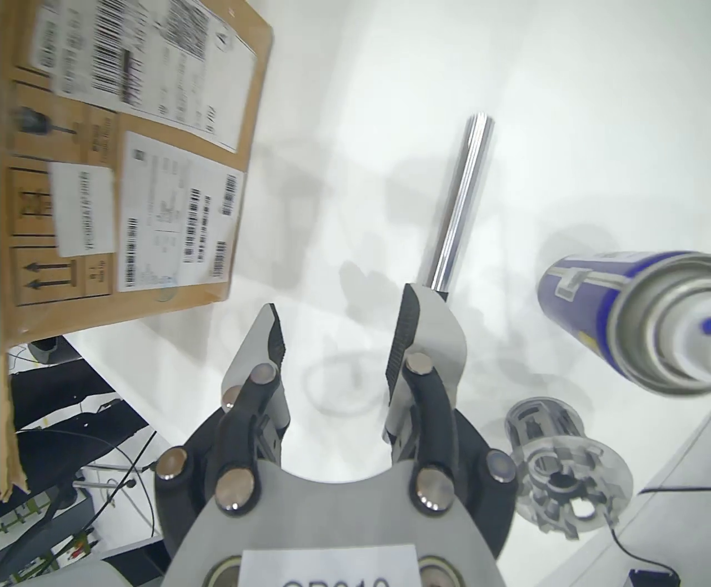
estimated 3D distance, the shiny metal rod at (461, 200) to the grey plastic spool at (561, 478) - 16 cm
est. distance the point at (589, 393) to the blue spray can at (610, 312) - 11 cm
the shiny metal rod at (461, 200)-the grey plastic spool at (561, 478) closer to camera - The grey plastic spool
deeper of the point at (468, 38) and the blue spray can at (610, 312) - The point at (468, 38)
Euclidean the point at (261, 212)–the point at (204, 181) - 5 cm
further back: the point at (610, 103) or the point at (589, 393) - The point at (589, 393)
